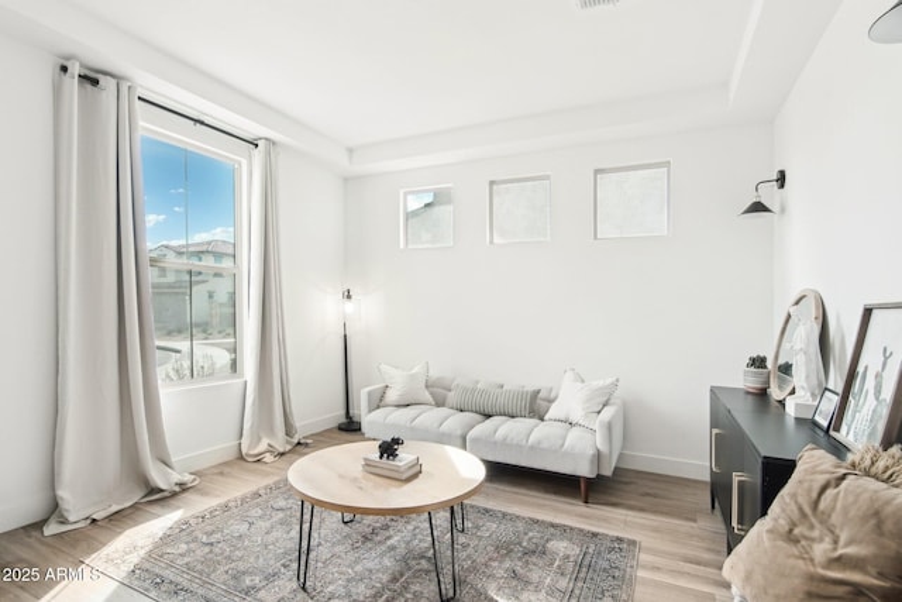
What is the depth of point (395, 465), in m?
2.38
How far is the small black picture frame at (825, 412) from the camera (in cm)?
209.6
